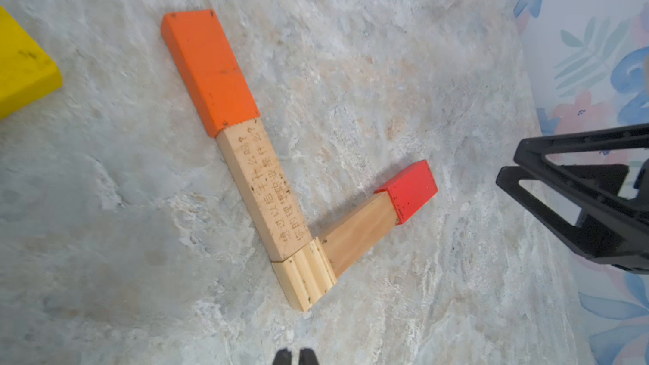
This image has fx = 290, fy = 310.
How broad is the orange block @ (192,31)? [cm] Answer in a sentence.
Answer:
The real-world width of the orange block @ (192,31) is close to 3.1 cm.
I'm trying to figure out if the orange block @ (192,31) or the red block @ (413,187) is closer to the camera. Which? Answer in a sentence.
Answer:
Between the orange block @ (192,31) and the red block @ (413,187), the one that comes first in depth is the orange block.
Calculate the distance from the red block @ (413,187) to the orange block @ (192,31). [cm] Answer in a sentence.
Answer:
Between the red block @ (413,187) and the orange block @ (192,31), the distance is 18.8 cm.
